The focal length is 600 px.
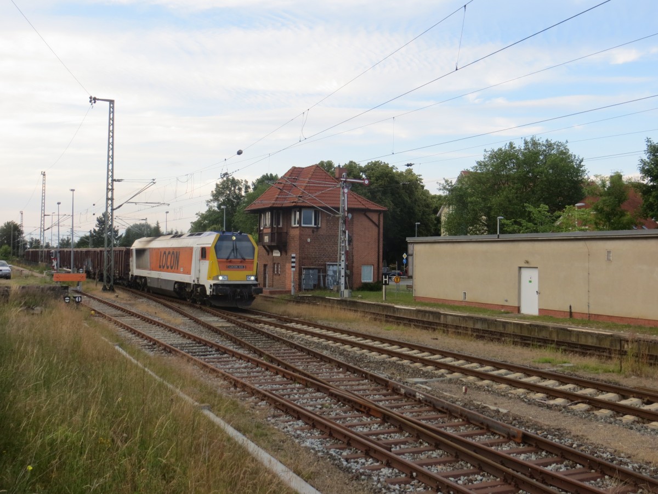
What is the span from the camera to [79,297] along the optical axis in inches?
867

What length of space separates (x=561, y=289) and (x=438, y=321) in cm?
583

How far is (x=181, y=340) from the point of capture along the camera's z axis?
16.1m

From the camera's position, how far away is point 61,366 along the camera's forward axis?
8.46 m

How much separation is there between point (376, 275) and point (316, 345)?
26.9 m

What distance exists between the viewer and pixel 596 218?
150ft

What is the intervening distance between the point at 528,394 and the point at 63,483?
7.86 m

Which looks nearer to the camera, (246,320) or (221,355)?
(221,355)

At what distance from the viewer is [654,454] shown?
6953 mm

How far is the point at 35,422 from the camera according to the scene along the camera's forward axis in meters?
5.47

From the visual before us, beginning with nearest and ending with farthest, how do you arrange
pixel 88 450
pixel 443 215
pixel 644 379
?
pixel 88 450 → pixel 644 379 → pixel 443 215

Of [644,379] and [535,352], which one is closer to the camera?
[644,379]

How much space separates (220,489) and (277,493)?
21.5 inches

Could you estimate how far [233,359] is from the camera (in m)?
13.4

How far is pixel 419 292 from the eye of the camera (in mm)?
30172

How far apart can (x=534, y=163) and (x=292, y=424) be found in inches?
2313

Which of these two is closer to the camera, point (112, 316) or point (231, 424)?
point (231, 424)

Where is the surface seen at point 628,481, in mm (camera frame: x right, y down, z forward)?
(3042, 2384, 6066)

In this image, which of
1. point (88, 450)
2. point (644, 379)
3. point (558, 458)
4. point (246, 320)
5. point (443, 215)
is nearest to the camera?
point (88, 450)

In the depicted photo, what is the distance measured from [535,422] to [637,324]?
46.6 ft

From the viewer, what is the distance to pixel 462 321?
776 inches

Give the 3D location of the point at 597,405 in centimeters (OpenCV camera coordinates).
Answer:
(417, 246, 927)

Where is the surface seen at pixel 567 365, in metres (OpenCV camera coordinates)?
(5.24, 2.60, 13.12)
